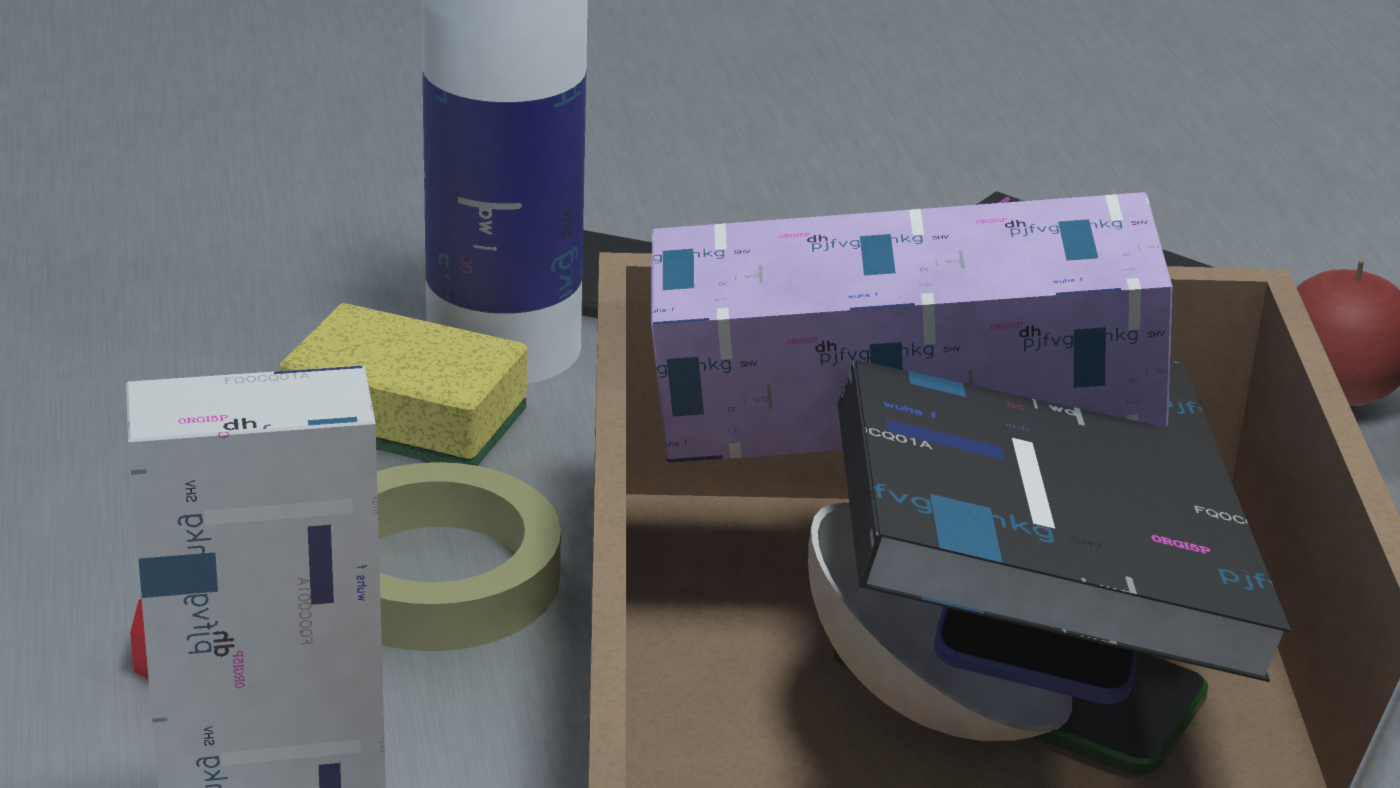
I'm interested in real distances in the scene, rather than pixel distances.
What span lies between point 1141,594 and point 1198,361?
0.860ft

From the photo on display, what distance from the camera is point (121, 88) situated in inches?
60.19

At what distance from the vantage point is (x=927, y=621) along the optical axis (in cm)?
106.8

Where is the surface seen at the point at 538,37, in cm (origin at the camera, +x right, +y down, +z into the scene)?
(-7.2, -16.0, 117.0)

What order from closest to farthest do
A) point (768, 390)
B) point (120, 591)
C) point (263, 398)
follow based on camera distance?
point (263, 398) → point (768, 390) → point (120, 591)

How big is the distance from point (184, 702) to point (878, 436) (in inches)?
10.58

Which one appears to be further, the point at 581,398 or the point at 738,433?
the point at 581,398

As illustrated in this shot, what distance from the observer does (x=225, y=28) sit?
1.609 m

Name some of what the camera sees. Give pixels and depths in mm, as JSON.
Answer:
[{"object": "box", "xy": [909, 307], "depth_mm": 1012}]

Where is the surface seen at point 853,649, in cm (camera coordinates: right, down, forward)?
(5.8, 9.6, 98.0)

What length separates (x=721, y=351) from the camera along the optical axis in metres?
1.023

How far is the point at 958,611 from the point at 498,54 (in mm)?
346

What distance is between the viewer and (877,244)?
104.7 centimetres

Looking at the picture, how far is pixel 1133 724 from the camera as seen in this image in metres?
1.037

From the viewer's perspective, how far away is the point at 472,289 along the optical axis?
1235 millimetres

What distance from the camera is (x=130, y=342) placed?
1.281m

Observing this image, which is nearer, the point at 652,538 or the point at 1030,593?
the point at 1030,593

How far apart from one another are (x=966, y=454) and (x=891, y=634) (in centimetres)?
10.7
